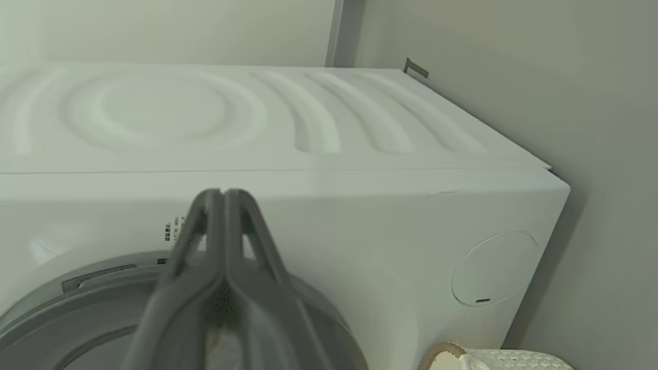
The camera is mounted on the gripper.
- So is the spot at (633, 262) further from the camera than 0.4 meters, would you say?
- Yes
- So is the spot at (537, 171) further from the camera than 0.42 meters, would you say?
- Yes
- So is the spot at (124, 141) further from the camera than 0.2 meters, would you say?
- Yes
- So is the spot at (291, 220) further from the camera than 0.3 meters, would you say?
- Yes
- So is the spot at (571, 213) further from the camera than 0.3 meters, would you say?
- Yes
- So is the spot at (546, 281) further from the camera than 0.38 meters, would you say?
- Yes
